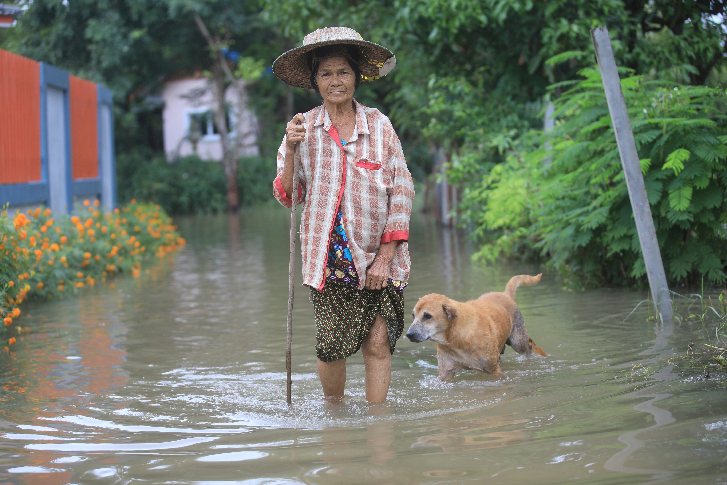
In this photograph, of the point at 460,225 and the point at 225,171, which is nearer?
the point at 460,225

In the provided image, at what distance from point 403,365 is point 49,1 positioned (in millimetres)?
24670

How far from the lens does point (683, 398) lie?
3576 mm

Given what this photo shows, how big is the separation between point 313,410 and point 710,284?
4733mm

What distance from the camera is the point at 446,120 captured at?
13.9 m

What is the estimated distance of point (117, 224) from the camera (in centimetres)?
1232

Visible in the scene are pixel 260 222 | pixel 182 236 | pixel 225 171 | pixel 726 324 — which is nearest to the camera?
pixel 726 324

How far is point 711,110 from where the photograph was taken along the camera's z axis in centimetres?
638

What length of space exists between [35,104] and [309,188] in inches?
343

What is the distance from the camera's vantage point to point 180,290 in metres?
9.18

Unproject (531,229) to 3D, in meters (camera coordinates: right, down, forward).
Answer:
(2.20, -0.17, 8.61)

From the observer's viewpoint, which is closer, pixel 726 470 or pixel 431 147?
pixel 726 470

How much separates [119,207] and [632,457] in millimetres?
16362

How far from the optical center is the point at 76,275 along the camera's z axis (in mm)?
9367

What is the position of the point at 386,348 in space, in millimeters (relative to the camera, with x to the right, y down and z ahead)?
(146, 657, 4082)

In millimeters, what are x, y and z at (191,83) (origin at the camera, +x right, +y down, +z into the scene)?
(-8918, -8216, 33969)

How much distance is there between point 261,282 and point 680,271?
553cm

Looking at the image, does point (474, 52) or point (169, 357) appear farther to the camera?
point (474, 52)

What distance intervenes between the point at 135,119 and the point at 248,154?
216 inches

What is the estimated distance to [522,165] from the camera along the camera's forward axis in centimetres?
1016

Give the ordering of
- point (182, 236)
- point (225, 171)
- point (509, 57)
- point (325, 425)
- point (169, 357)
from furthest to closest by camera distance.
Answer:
point (225, 171) → point (182, 236) → point (509, 57) → point (169, 357) → point (325, 425)

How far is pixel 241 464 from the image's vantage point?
3158 mm

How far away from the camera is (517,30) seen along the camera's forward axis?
11844 mm
